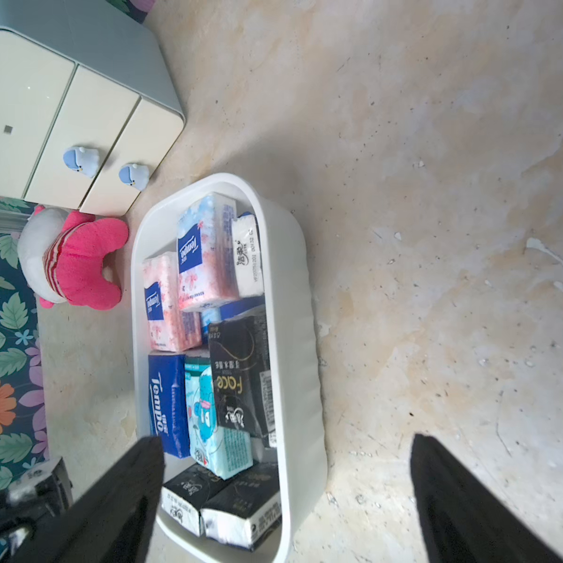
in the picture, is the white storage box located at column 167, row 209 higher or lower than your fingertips higher
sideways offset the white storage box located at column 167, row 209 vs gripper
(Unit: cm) left 8.9
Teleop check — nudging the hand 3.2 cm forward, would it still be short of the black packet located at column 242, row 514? yes
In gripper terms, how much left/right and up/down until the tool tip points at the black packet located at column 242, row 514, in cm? left 1.9; down 11.6
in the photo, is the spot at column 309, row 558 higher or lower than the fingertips lower
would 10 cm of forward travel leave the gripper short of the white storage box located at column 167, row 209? yes
